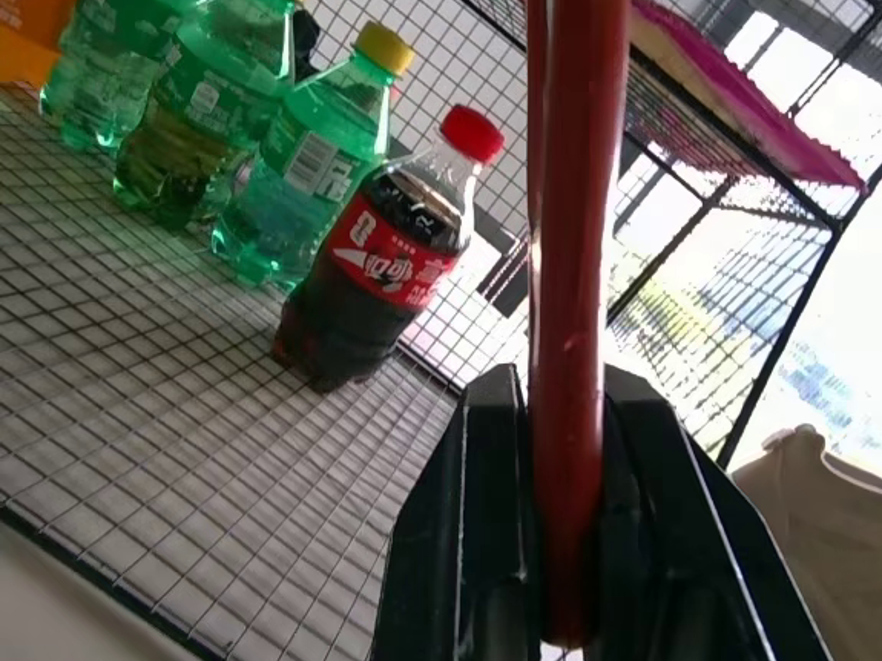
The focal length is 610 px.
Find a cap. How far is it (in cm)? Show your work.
Location: (468, 131)
Edges: (446, 117), (499, 152)
Apparent size = sqrt((499 - 446)^2 + (152 - 117)^2) = 64 px
Actual size ≈ 2.8 cm
Distance = focal length * actual size / apparent size = 610 * 2.8 / 64 = 26.7 cm
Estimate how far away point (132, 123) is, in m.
0.33
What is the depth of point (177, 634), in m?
0.16
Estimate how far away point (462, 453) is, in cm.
7.1
